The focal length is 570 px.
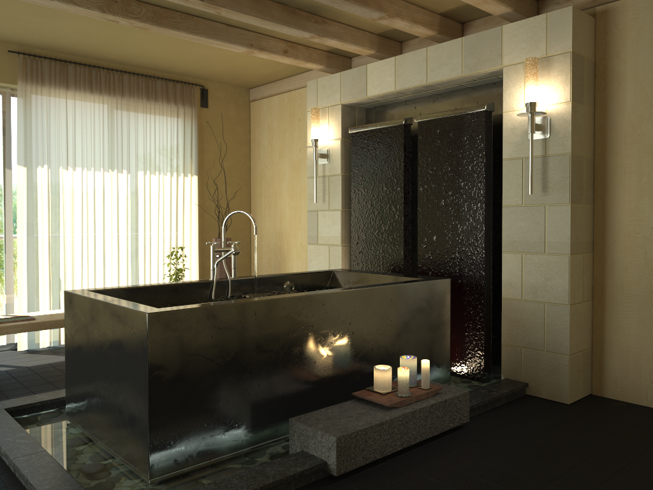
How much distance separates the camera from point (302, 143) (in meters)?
5.82

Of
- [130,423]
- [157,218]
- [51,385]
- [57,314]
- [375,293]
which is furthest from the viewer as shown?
[157,218]

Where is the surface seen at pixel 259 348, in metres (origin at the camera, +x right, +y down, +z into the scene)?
(-0.33, 0.54, 2.74)

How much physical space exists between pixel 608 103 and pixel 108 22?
3623 millimetres

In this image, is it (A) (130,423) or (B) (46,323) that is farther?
(B) (46,323)

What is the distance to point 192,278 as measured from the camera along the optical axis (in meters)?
6.00

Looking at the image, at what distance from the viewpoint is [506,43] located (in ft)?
12.3

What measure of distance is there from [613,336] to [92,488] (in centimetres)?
308

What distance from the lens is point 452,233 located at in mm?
4102

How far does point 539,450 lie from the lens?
279 centimetres

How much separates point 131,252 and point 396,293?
318cm

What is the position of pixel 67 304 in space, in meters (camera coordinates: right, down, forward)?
(-1.43, 0.38, 3.11)

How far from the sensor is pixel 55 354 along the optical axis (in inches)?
191

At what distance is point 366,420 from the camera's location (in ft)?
8.65

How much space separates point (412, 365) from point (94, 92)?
13.2 ft

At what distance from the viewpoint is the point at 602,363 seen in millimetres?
3638

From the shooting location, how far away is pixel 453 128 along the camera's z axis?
408 centimetres

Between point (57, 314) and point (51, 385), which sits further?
point (57, 314)

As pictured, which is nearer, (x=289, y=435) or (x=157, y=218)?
(x=289, y=435)

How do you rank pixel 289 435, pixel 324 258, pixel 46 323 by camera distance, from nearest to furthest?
pixel 289 435 → pixel 46 323 → pixel 324 258

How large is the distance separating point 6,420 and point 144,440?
1102 mm

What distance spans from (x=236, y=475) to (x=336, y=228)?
9.46ft

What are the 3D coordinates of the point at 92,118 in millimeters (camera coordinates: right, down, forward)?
(-2190, -1102, 5283)
